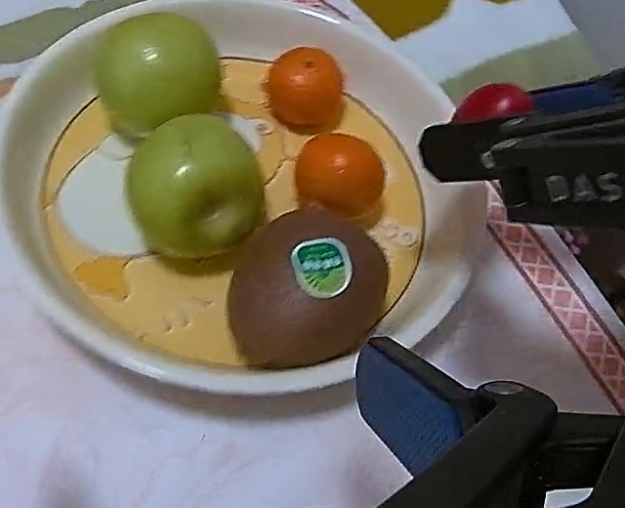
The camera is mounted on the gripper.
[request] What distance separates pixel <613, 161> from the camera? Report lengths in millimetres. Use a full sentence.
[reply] Pixel <613, 161> is at a depth of 146 millimetres.
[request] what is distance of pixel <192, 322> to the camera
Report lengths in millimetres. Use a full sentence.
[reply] In camera coordinates, pixel <192, 322> has a depth of 275 millimetres.
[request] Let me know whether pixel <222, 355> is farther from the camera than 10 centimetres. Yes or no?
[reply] Yes.
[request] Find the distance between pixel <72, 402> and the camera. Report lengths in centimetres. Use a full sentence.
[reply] In this image, the depth of pixel <72, 402> is roughly 25.3 centimetres.
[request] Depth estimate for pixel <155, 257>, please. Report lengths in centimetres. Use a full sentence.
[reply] The depth of pixel <155, 257> is 28.8 centimetres.
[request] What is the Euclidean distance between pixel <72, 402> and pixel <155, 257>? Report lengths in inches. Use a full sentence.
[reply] The actual distance between pixel <72, 402> and pixel <155, 257> is close to 2.7 inches.
